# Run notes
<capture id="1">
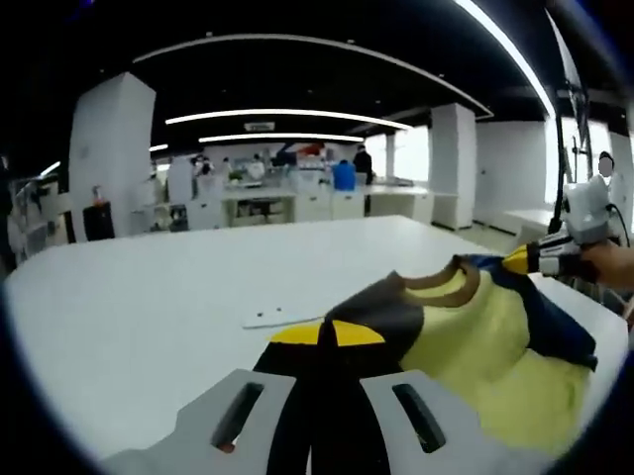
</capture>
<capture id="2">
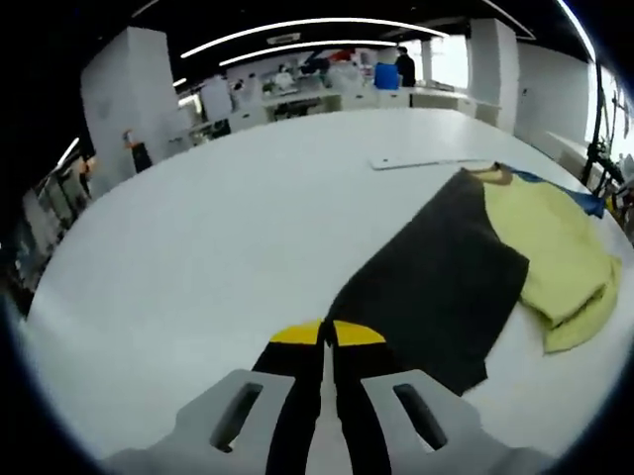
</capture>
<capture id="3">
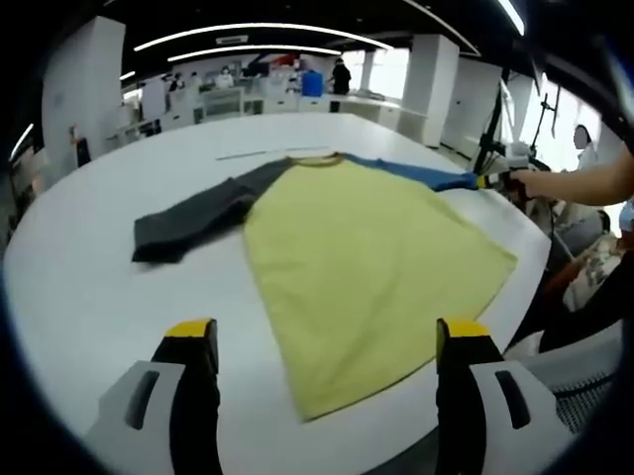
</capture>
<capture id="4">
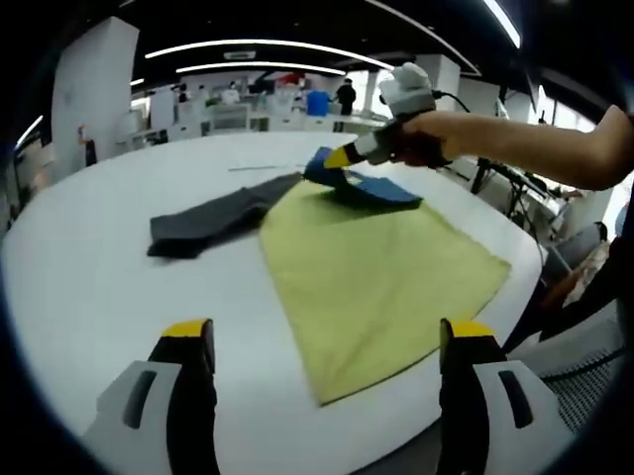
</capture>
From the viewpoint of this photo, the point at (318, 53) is 4.2 metres away.
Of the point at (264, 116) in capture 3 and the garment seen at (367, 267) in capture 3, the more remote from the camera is the point at (264, 116) in capture 3.
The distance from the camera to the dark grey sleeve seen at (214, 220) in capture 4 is 0.3 metres.
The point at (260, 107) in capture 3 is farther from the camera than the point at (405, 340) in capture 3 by 1.8 metres.
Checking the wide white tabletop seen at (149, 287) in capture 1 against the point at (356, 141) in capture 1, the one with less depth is the wide white tabletop seen at (149, 287) in capture 1.
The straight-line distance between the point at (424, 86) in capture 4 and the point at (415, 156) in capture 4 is 0.1 metres.
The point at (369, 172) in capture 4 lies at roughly 0.6 metres from the camera.
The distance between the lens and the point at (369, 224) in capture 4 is 0.3 metres.
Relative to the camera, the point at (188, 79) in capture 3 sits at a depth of 3.4 metres.
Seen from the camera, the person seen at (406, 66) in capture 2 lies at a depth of 2.6 metres.
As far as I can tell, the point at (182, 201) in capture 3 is 0.3 metres from the camera.
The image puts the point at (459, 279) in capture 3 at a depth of 0.2 metres.
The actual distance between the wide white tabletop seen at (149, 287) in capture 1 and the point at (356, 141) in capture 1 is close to 6.3 metres.
